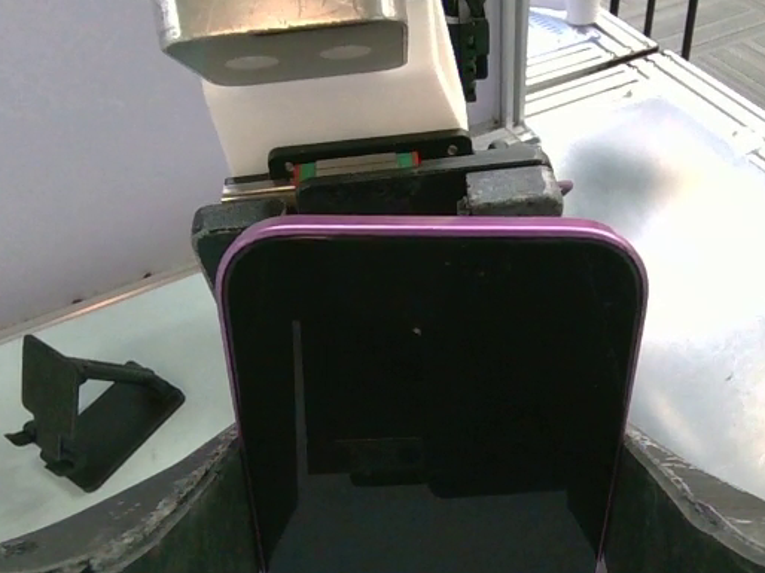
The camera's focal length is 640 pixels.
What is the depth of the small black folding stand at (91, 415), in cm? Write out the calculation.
Real size ≈ 10.8 cm
Opposite edges: (22, 376), (141, 444)
Apparent size = √((141 - 22)² + (444 - 376)²) = 137 px
Depth = focal length · real size / apparent size = 640 · 10.8 / 137 = 50.5 cm
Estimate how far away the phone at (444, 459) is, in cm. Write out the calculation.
Real size ≈ 7.0 cm
Opposite edges: (244, 459), (615, 459)
Apparent size = 615 - 244 = 371 px
Depth = focal length · real size / apparent size = 640 · 7.0 / 371 = 12.1 cm
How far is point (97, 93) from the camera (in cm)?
60.8
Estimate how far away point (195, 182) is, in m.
0.72
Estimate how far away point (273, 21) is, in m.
0.10
